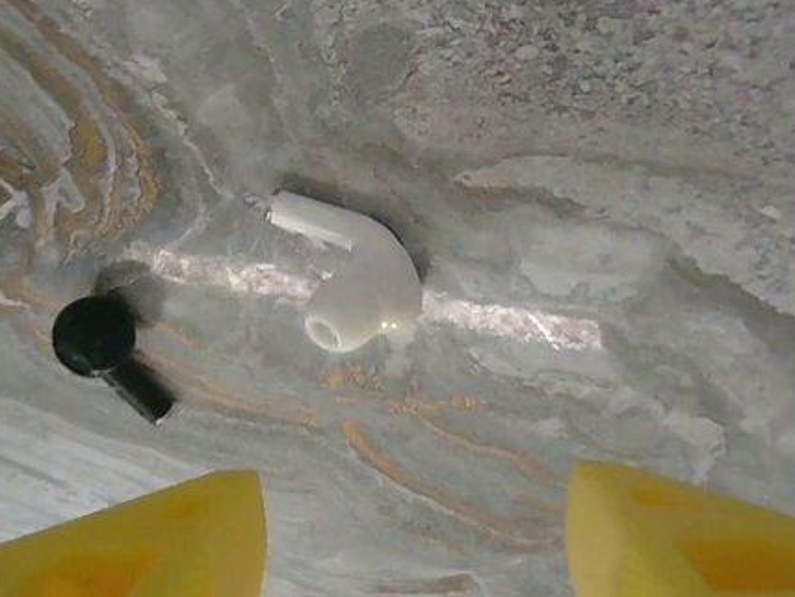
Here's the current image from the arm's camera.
Which side of the white earbud near (351, 270), left or right in the image, would need padding to protect it from a sideways knock against the black earbud near (110, 346)?
left
Which direction, left or right, should a viewer glance to move from the black earbud near (110, 346) over to the white earbud near (351, 270) in this picture?
right
